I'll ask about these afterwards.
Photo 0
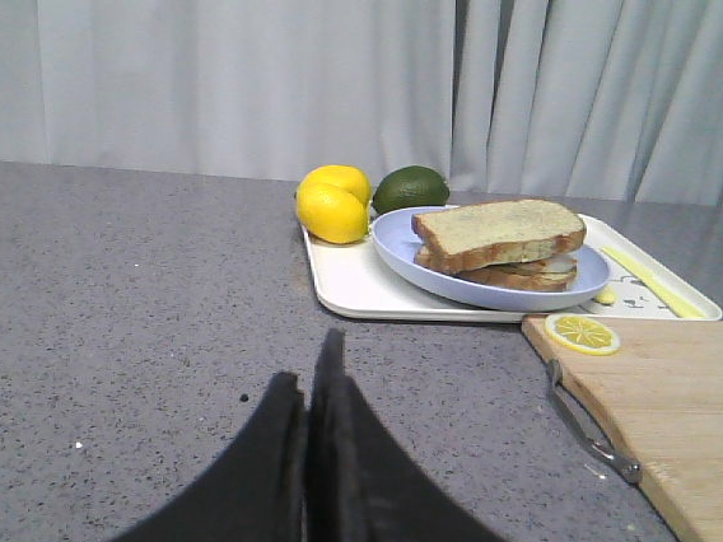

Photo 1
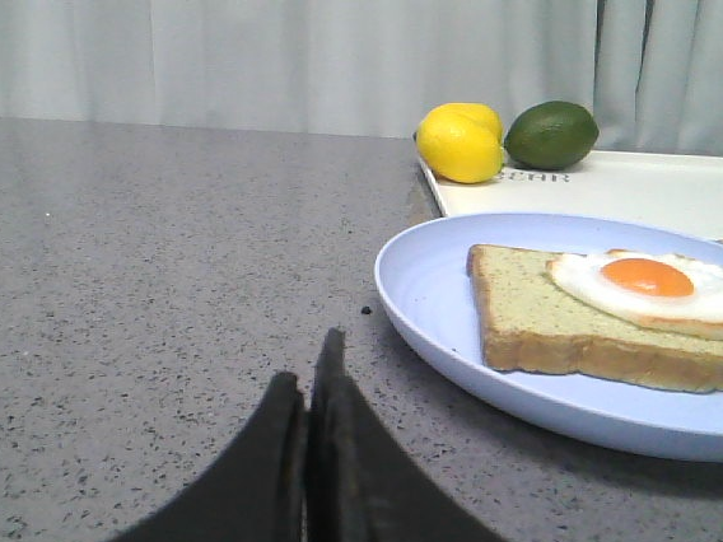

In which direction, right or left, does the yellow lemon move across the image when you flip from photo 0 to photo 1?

Right.

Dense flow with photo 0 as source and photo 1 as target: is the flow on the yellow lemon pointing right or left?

Right.

